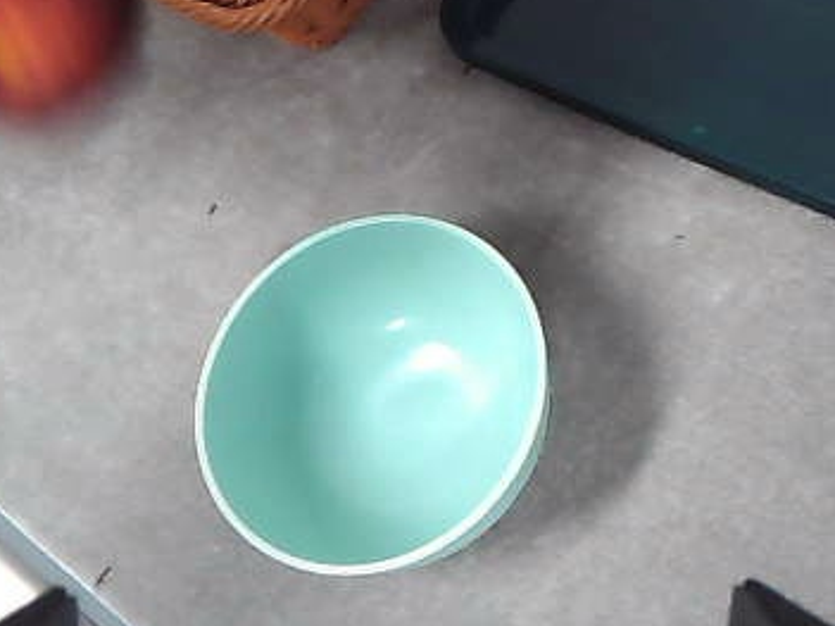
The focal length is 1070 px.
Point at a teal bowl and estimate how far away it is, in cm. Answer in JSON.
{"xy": [372, 405], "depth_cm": 39.3}
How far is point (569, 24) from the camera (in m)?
0.420
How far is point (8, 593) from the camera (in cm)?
42.7
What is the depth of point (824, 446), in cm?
33.3
